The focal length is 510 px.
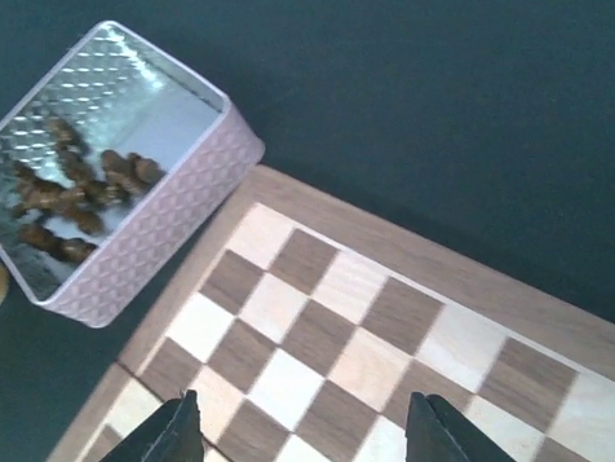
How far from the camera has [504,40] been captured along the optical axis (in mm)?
322

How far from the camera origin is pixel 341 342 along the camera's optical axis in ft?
0.812

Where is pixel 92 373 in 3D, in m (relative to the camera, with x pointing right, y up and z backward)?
(-0.138, -0.091, -0.315)

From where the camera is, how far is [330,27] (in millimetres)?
377

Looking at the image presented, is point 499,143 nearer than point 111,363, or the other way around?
point 499,143

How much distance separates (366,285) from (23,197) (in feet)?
0.929

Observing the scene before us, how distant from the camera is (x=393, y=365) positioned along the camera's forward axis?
9.26 inches

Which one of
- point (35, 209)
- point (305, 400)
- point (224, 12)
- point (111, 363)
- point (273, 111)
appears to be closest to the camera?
point (305, 400)

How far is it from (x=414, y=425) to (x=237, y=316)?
190mm

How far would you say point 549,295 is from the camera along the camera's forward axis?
25.0cm

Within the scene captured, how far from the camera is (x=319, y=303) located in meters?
0.260

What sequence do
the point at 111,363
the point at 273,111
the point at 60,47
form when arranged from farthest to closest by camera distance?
1. the point at 60,47
2. the point at 273,111
3. the point at 111,363

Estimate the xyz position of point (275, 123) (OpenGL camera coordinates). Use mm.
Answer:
(-22, 74, -354)

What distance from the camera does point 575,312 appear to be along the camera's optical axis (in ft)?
0.724

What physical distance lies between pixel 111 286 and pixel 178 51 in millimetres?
218

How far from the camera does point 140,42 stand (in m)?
0.368

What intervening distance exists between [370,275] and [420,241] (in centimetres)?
3.0

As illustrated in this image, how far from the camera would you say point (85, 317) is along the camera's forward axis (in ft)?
1.023

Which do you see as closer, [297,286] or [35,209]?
[297,286]

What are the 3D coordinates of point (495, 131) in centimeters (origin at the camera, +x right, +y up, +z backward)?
(10.9, 5.7, -29.7)

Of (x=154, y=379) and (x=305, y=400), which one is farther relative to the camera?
(x=154, y=379)

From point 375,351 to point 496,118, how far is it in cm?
15.7

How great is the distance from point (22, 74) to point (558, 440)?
1.767 ft
